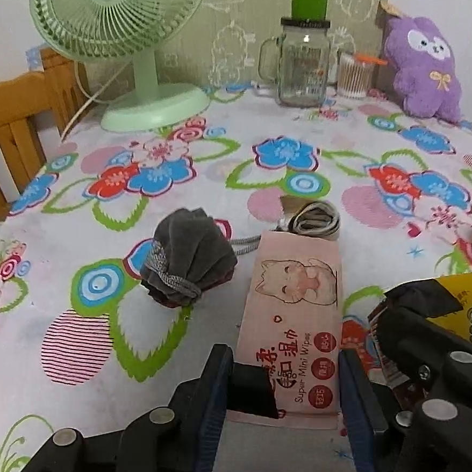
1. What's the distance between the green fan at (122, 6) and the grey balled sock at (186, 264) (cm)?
30.5 cm
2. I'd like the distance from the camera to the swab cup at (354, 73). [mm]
480 mm
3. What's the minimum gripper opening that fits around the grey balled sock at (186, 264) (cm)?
6.1 cm
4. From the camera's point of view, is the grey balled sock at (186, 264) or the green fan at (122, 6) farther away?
the green fan
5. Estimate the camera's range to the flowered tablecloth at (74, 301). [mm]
205 mm
